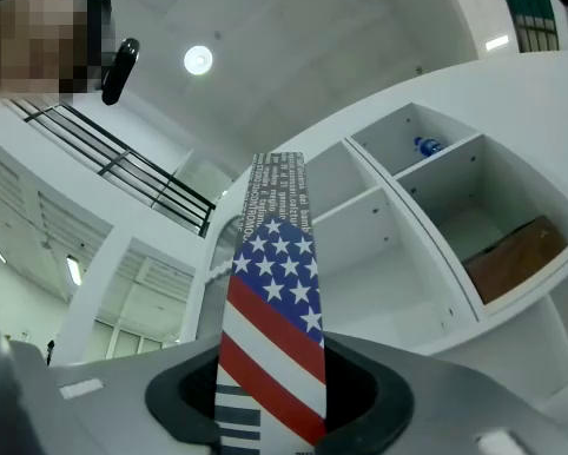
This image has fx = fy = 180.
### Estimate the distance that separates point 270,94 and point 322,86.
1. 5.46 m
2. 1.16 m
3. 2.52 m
2. 1.16 m

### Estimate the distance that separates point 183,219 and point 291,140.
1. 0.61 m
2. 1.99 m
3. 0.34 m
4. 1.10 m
2. 1.99 m

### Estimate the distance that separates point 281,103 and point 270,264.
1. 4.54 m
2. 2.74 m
1. 4.54 m

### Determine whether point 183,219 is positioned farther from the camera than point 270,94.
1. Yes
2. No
2. No

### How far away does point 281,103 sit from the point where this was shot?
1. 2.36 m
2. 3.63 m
2. 3.63 m

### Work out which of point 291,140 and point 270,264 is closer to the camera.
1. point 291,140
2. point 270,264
2. point 270,264

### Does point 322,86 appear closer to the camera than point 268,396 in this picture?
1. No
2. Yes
1. No

